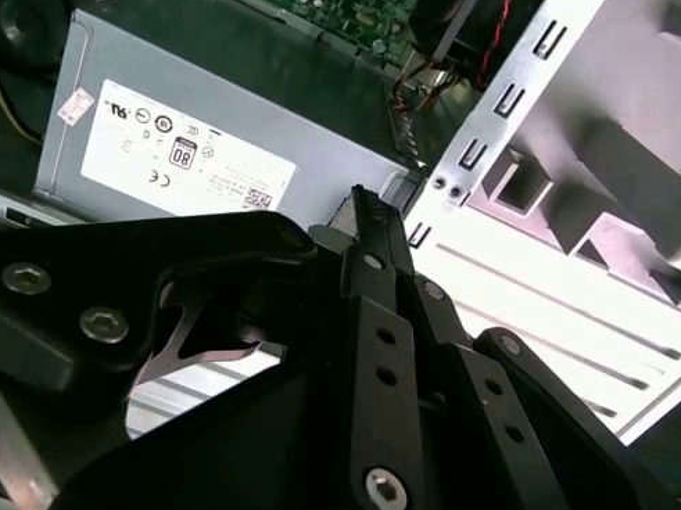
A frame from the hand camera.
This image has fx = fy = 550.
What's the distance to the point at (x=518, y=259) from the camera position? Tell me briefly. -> Roughly 42.0 cm from the viewpoint.
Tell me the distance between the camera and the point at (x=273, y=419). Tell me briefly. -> About 7.6 cm from the camera.
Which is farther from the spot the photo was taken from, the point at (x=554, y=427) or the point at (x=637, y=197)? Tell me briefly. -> The point at (x=637, y=197) is further away.
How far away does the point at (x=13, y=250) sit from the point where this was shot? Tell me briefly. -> That's 7.7 cm.
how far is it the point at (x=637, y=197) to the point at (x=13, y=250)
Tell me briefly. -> It comes to 30.0 cm.
